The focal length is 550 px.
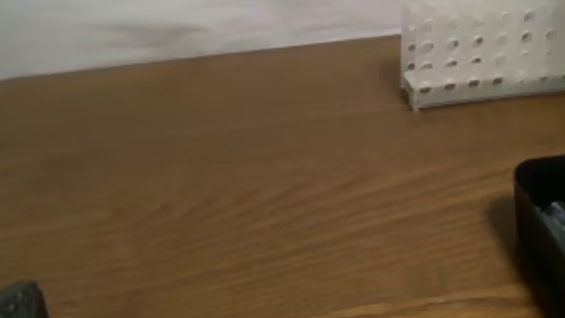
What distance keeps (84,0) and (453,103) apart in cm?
39.5

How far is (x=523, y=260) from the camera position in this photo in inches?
13.05

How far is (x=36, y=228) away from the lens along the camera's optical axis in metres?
0.403

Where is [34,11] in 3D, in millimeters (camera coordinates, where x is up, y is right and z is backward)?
(157, -262, -589)

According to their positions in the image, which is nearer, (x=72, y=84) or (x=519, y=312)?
(x=519, y=312)

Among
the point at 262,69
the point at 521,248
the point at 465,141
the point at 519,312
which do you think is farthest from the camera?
the point at 262,69

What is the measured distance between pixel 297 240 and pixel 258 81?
0.779 feet

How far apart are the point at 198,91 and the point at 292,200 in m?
0.203

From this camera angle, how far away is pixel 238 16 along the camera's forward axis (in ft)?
2.003

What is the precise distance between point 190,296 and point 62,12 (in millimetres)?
393

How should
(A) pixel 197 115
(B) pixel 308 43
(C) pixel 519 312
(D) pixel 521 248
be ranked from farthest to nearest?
(B) pixel 308 43 → (A) pixel 197 115 → (D) pixel 521 248 → (C) pixel 519 312

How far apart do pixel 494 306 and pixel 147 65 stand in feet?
1.474

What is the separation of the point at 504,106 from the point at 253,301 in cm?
29.4

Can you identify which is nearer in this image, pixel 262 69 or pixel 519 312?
pixel 519 312

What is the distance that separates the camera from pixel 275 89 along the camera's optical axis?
544 mm

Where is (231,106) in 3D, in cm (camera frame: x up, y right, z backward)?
(5.0, -4.8, -52.5)

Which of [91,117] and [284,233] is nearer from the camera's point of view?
[284,233]

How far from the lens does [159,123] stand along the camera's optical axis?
0.509 metres

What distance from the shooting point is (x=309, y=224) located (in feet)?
1.241

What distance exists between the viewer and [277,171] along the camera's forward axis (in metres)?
0.431

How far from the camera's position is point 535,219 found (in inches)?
12.11

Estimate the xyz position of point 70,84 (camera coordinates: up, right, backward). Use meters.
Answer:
(0.080, -0.224, -0.595)

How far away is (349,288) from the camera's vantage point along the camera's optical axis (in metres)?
0.329
